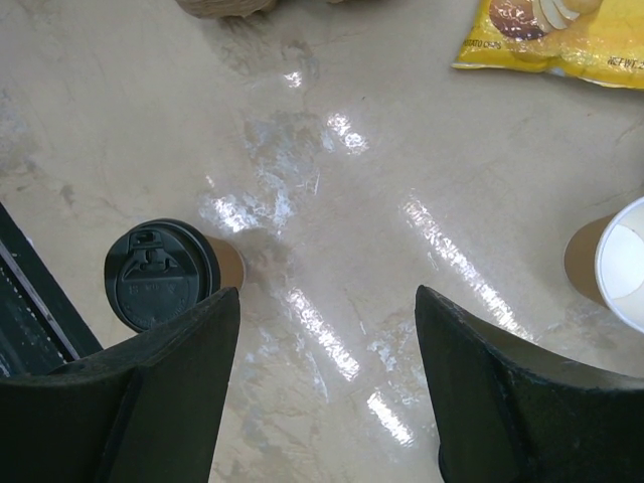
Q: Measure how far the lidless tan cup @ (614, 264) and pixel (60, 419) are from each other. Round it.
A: The distance is about 36 cm.
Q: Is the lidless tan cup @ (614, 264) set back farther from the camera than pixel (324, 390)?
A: No
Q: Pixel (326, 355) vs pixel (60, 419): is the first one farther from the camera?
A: Yes
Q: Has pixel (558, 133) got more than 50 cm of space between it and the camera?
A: No
